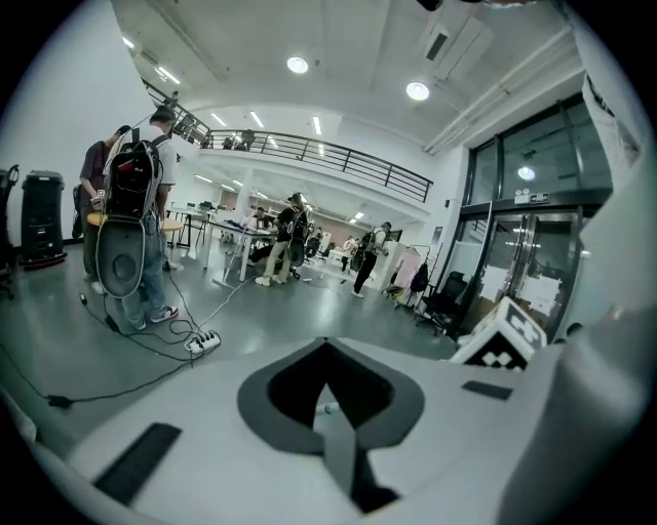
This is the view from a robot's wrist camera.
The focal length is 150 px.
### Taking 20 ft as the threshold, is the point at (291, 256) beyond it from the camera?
no

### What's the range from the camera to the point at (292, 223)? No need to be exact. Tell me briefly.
The camera is separated from the point at (292, 223) by 8 ft.

